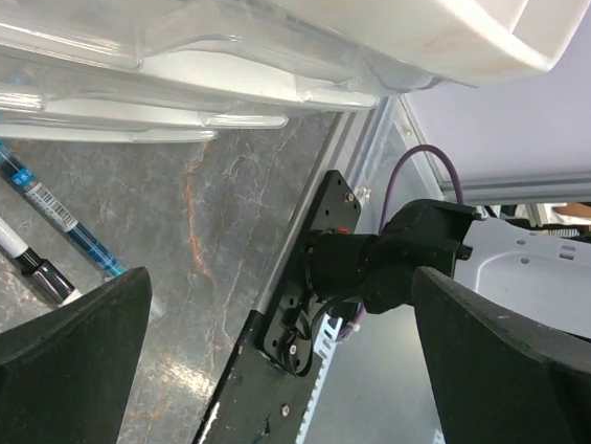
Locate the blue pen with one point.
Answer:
(49, 208)
